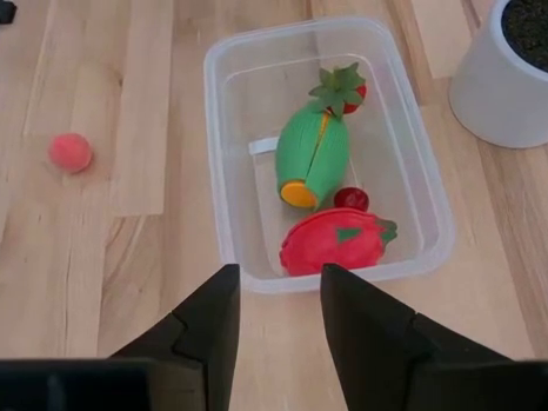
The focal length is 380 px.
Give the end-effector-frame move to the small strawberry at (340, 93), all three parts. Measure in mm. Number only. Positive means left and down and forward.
-50, -41, 181
